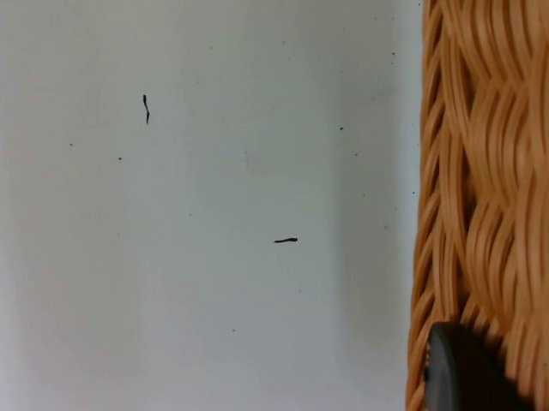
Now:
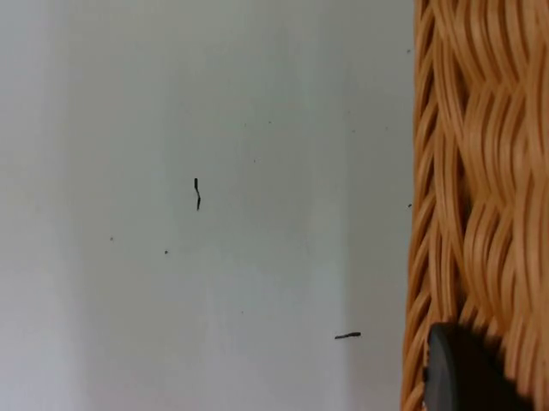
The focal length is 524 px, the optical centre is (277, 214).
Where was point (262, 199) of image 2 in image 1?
[205, 116]
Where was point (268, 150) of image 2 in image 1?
[209, 72]
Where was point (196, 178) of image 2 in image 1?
[144, 95]
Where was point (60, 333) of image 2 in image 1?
[26, 225]
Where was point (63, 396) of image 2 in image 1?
[30, 280]
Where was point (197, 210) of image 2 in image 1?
[146, 123]
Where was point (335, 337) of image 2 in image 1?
[275, 241]
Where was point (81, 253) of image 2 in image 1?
[41, 157]
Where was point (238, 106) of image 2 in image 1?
[181, 31]
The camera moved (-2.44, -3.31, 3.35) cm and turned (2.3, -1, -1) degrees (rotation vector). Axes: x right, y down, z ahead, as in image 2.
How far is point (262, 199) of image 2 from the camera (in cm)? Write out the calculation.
Match in image 1: (205, 116)
Lens distortion: small
Without the rotation = (205, 116) rotated by (-2.3, 1, 1) degrees = (216, 137)
Parallax in y = 137 - 199 = -62 px
Pixels from centre = 137 - 214 = -77 px
Depth = (focal length * move down - pixels from centre * move ahead) / parallax = (524 * (-3.31) - (-77) * 3.35) / (-62) = (-1734.44 - (-257.95)) / (-62) = -1476.49 / (-62) = 23.8 cm
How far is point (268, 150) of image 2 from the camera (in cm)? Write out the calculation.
Match in image 1: (209, 72)
Lens distortion: small
Without the rotation = (209, 72) rotated by (-2.3, 1, 1) degrees = (221, 94)
Parallax in y = 94 - 150 = -56 px
Pixels from centre = 94 - 214 = -120 px
Depth = (focal length * move down - pixels from centre * move ahead) / parallax = (524 * (-3.31) - (-120) * 3.35) / (-56) = (-1734.44 - (-402)) / (-56) = -1332.44 / (-56) = 23.8 cm
